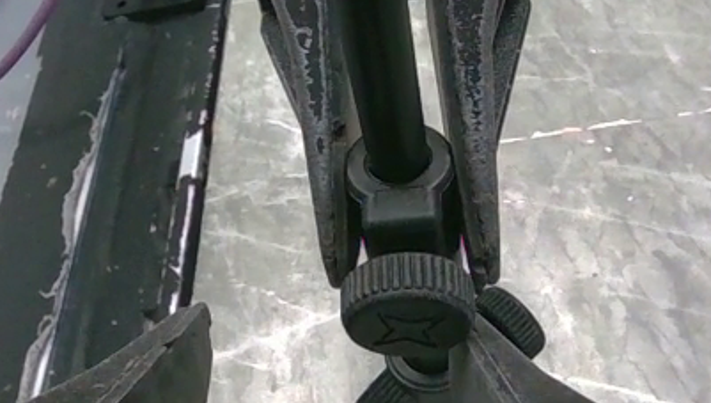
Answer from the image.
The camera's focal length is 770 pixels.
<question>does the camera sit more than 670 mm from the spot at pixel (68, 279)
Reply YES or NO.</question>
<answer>NO</answer>
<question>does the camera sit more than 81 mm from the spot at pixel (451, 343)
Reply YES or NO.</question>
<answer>YES</answer>
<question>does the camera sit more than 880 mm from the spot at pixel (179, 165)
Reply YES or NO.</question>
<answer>NO</answer>
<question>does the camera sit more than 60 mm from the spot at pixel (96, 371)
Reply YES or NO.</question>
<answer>YES</answer>
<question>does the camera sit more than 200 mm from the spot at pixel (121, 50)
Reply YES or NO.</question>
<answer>YES</answer>
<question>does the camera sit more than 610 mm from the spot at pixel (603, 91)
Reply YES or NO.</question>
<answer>NO</answer>
